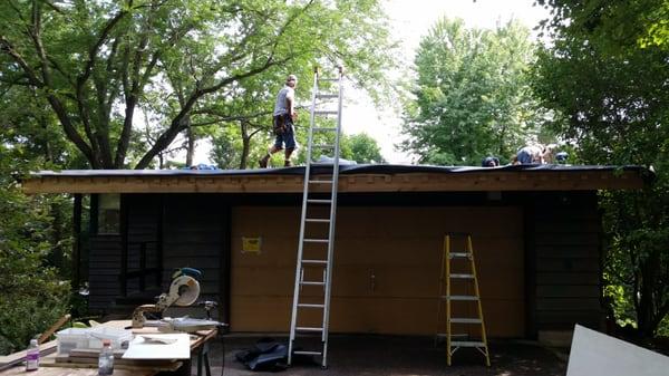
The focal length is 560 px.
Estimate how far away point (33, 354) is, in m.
3.414
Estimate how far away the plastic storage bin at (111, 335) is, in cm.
364.5
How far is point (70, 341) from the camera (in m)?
3.633
